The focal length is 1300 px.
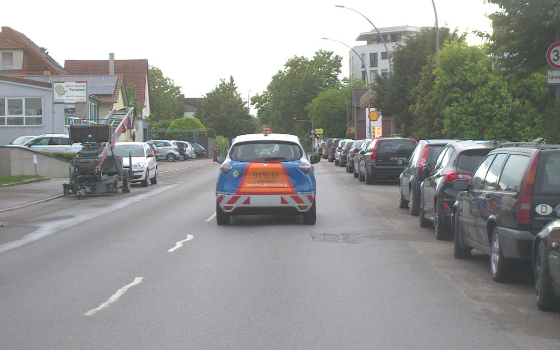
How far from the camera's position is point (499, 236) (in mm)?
13637

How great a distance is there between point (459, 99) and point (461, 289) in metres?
33.9

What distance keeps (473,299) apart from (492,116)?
33889mm

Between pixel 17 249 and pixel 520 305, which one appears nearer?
pixel 520 305

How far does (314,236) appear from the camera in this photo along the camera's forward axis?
18764 millimetres

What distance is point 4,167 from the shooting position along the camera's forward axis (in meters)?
44.3

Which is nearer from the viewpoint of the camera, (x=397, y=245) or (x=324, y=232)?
(x=397, y=245)

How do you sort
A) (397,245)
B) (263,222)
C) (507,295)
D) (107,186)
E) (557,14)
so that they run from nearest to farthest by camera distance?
(507,295) < (397,245) < (263,222) < (557,14) < (107,186)

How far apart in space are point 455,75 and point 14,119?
38310 millimetres

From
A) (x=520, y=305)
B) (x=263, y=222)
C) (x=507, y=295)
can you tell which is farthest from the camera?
(x=263, y=222)

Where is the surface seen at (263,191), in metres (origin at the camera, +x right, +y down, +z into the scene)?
(-0.27, 0.27, 21.10)

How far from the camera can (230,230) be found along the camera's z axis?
1991 centimetres

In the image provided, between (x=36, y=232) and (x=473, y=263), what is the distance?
866 cm

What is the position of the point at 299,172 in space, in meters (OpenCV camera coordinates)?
(0.32, -0.04, 21.27)

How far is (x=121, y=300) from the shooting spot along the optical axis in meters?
11.8

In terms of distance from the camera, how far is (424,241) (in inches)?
696

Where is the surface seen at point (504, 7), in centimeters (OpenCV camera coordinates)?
(529, -392, 3039)

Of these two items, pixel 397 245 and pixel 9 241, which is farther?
pixel 9 241

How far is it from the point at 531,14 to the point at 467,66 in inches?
700

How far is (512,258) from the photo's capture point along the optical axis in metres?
13.1

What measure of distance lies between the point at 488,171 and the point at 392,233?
14.8 feet

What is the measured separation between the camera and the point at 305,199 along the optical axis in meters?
21.3

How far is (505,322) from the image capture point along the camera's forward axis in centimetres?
1023
